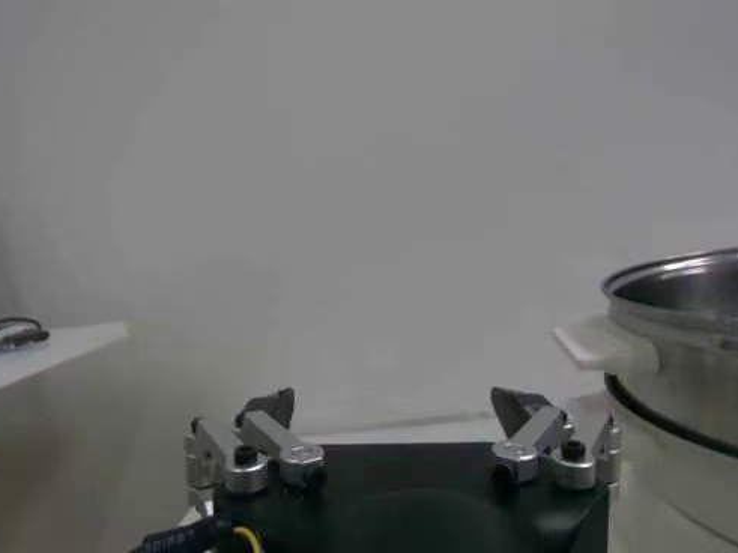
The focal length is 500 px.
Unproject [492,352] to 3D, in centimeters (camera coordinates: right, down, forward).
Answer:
(16.8, 10.3, 67.3)

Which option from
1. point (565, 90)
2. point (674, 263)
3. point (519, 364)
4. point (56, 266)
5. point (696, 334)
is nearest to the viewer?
point (696, 334)

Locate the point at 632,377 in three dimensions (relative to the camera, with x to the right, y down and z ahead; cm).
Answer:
(17.1, 6.6, 31.8)

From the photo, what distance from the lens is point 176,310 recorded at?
716 millimetres

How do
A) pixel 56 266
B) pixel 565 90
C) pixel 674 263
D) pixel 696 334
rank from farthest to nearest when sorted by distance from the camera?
pixel 56 266 → pixel 565 90 → pixel 674 263 → pixel 696 334

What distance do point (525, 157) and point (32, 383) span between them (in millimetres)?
802

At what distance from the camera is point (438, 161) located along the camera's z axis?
2.133ft

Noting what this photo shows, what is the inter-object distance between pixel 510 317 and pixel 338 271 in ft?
0.789

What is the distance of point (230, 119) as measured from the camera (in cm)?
67.5

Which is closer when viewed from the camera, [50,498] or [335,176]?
[335,176]

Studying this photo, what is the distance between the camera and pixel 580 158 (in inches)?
24.78

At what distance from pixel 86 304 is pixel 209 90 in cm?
36.3

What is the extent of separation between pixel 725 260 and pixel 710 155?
25.7 centimetres

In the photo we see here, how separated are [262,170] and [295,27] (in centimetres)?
19.1

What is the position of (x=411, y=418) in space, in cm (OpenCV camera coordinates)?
(5.9, 20.0, 69.6)

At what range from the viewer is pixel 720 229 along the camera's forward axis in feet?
2.029

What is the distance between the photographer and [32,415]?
76.4cm

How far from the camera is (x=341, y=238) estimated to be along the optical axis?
0.676 metres

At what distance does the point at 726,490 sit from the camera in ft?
0.846

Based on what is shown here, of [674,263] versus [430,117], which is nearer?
[674,263]

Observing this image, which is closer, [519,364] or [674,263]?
[674,263]

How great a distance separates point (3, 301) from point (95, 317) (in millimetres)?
153

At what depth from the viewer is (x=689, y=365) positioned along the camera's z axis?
26.6 centimetres
